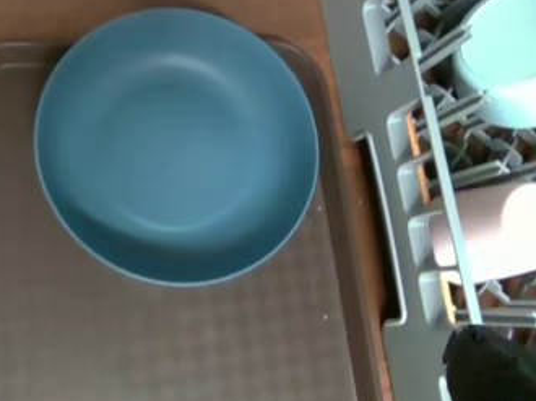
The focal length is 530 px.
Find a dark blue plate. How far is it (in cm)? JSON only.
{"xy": [176, 142], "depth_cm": 41.6}
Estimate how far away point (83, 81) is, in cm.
38.5
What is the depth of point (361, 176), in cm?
44.5
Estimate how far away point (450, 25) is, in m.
0.475
